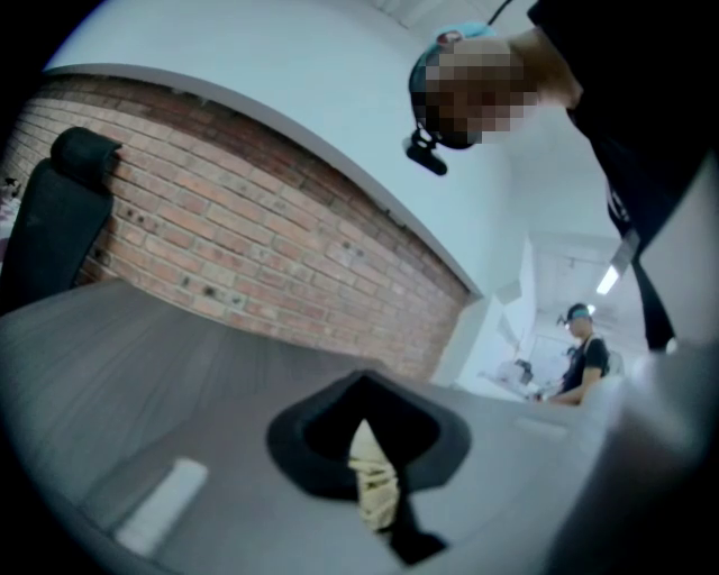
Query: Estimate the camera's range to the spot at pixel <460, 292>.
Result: around 114.7 cm
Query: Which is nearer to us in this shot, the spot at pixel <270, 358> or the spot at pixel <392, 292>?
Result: the spot at pixel <270, 358>
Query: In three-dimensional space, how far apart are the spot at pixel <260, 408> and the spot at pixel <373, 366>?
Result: around 55.6 cm
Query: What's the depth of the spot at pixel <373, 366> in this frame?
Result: around 73.9 cm
